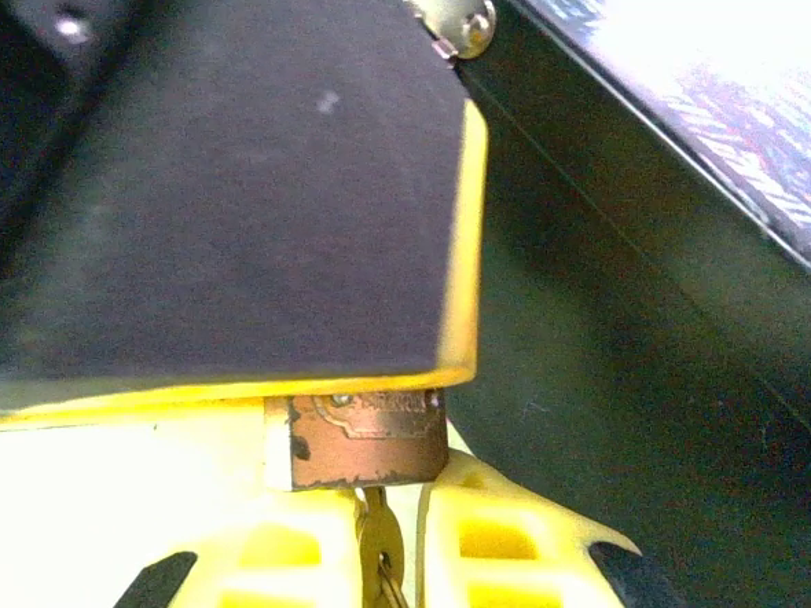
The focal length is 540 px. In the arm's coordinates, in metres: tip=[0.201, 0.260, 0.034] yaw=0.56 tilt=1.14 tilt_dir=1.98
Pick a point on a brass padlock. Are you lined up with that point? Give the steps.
Brass padlock: at (356, 440)
Where the gripper would land, going straight down: (390, 488)
Offset right in the image ~ -0.012 m
Offset up in the image ~ -0.002 m
Image right, in the arm's axes = (cos(yaw), sin(yaw)) = (cos(0.56), sin(0.56)) = (0.847, 0.531)
Image up, in the arm's axes = (-sin(yaw), cos(yaw)) = (-0.531, 0.847)
Move = offset right * image right + offset up * image up = -0.012 * (0.847, 0.531) + (-0.002) * (-0.531, 0.847) = (-0.009, -0.008) m
New position = tip + move = (0.201, 0.260) + (-0.009, -0.008) = (0.192, 0.252) m
Length of the move = sqrt((-0.009)**2 + (-0.008)**2) = 0.012 m
Lined up (within 0.02 m)? 0.012 < 0.02, so yes
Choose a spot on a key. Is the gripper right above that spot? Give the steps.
Key: at (377, 546)
Where the gripper would land, going straight down: (390, 488)
Offset right in the image ~ -0.010 m
Offset up in the image ~ -0.015 m
Image right, in the arm's axes = (cos(yaw), sin(yaw)) = (cos(0.56), sin(0.56)) = (0.847, 0.531)
Image up, in the arm's axes = (-sin(yaw), cos(yaw)) = (-0.531, 0.847)
Move = offset right * image right + offset up * image up = -0.010 * (0.847, 0.531) + (-0.015) * (-0.531, 0.847) = (-0.001, -0.018) m
New position = tip + move = (0.201, 0.260) + (-0.001, -0.018) = (0.200, 0.242) m
Length of the move = sqrt((-0.001)**2 + (-0.018)**2) = 0.018 m
Lined up (within 0.02 m)? 0.018 < 0.02, so yes
